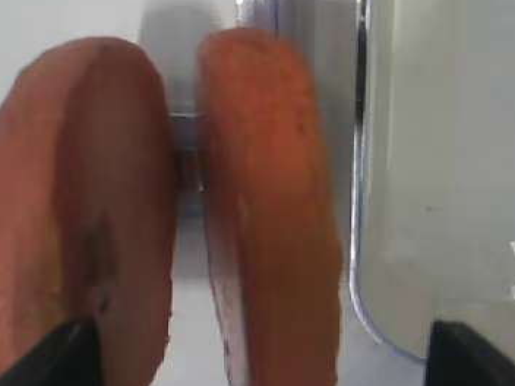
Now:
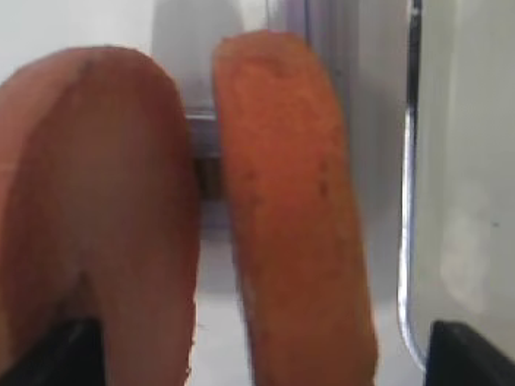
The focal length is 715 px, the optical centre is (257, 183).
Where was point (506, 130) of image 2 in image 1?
[436, 125]
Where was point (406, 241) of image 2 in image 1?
[354, 220]
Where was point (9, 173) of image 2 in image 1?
[53, 121]
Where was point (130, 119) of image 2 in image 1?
[133, 99]
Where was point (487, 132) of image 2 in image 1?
[421, 127]
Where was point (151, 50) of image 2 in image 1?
hidden
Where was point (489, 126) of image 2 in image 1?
[422, 122]
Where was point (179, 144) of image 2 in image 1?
[164, 131]
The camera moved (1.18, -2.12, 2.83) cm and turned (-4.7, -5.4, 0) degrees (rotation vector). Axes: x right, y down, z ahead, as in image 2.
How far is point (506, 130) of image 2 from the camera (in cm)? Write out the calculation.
In image 1: (436, 125)
Lens distortion: small
Without the rotation = (436, 125) rotated by (4.7, 5.4, 0) degrees = (512, 63)
Shift in y = 63 - 130 = -67 px
Pixels from centre = 63 - 183 = -120 px
Depth = (focal length × move down - pixels from centre × move ahead) / shift = (715 × (-2.12) - (-120) × 2.83) / (-67) = (-1515.8 - (-339.6)) / (-67) = -1176.2 / (-67) = 17.6 cm
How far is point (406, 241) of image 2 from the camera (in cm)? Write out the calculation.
In image 1: (354, 220)
Lens distortion: small
Without the rotation = (354, 220) rotated by (4.7, 5.4, 0) degrees = (424, 161)
Shift in y = 161 - 241 = -80 px
Pixels from centre = 161 - 183 = -22 px
Depth = (focal length × move down - pixels from centre × move ahead) / shift = (715 × (-2.12) - (-22) × 2.83) / (-80) = (-1515.8 - (-62.26)) / (-80) = -1453.54 / (-80) = 18.2 cm
